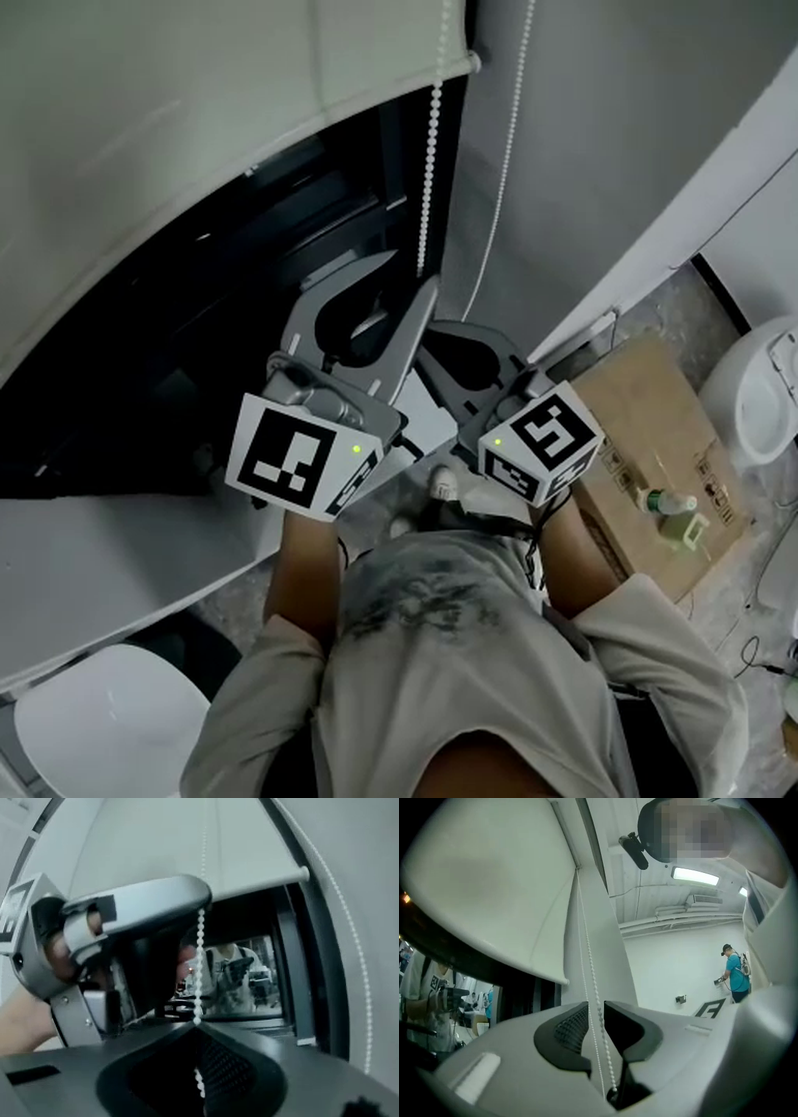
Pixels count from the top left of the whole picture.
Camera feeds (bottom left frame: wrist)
Is the gap between the camera and point (193,810) smaller than 100 millimetres? Return a boolean.
Answer:
False
For this image, determine the depth of point (244,851). In mm, please.
Answer:
243 millimetres, roughly.
distance from camera to point (161,917) in mm?
Answer:
Maybe 100 millimetres.
Kindly provide the distance between point (244,851) and point (193,810). In mm, please.
Answer:
Just about 222 millimetres.
please estimate depth for point (215,860)
In mm, please.
Answer:
That's 262 millimetres.
Tell me how far into the scene point (261,1032) sits, measured from the camera. In mm, please.
Answer:
About 290 millimetres from the camera.
